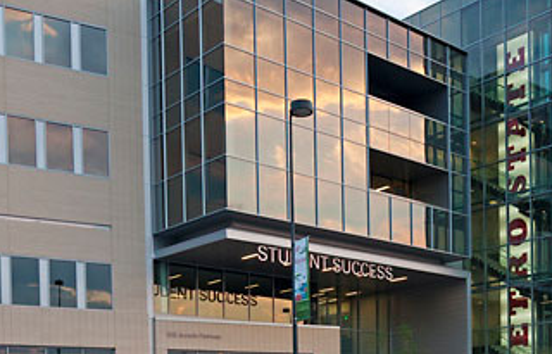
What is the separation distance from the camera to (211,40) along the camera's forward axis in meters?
34.9

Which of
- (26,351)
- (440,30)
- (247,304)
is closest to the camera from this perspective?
(26,351)

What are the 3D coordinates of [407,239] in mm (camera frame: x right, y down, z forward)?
(6410, 3018, 41369)

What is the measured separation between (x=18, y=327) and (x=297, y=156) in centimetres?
1279

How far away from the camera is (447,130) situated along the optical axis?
147 ft

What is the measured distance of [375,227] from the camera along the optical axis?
130ft

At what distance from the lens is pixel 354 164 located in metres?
39.1

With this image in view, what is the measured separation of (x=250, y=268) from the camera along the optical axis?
132 ft

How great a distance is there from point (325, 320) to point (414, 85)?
13703mm

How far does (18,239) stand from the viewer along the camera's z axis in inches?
1350

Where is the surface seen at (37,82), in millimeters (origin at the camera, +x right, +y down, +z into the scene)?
(-9464, -3796, 35387)

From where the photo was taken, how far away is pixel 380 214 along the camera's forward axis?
3993cm

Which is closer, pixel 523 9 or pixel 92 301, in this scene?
pixel 92 301

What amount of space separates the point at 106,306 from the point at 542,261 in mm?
21547

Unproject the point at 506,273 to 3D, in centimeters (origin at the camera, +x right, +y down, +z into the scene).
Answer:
(1202, 506, 4407)

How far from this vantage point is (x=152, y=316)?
36.9m

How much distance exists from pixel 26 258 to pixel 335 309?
743 inches

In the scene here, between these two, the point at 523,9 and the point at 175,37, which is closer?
the point at 175,37

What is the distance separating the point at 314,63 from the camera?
38254mm

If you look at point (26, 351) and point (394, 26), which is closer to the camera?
point (26, 351)

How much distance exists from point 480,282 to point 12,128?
24.6 m

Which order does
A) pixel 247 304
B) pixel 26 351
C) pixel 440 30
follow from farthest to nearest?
pixel 440 30, pixel 247 304, pixel 26 351

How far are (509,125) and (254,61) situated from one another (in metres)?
16.5
